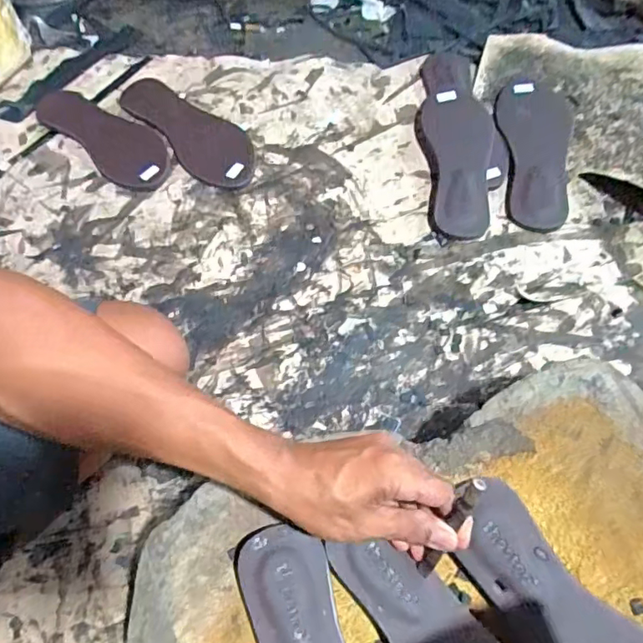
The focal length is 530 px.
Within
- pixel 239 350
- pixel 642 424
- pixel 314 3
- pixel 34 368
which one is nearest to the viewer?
pixel 34 368

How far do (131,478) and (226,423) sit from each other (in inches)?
8.72

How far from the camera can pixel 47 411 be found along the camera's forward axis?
32.0 cm

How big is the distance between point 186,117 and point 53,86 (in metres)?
0.211

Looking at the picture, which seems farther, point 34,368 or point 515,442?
point 515,442

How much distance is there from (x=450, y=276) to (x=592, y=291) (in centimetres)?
15.7

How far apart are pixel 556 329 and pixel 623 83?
1.216 ft

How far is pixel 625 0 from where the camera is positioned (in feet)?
2.518

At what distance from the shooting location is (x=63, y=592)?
469 mm

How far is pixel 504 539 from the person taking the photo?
400mm

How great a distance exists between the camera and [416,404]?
21.30 inches

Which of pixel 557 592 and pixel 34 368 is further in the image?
pixel 557 592

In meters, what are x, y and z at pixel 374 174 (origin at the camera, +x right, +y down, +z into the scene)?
(0.068, -0.189, 0.685)

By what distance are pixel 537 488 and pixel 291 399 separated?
0.793 ft

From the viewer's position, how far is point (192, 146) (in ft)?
2.346

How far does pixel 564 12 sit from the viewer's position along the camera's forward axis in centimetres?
79.3

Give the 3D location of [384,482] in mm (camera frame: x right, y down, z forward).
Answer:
(42, 107, 354)

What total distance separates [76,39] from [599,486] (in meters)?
0.931

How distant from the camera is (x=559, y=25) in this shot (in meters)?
0.789

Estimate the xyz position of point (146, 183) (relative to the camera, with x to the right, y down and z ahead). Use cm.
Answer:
(-22.2, -17.5, 67.6)

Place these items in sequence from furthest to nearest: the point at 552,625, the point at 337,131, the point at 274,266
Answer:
the point at 337,131 → the point at 274,266 → the point at 552,625

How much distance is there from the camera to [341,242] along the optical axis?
63.7 cm
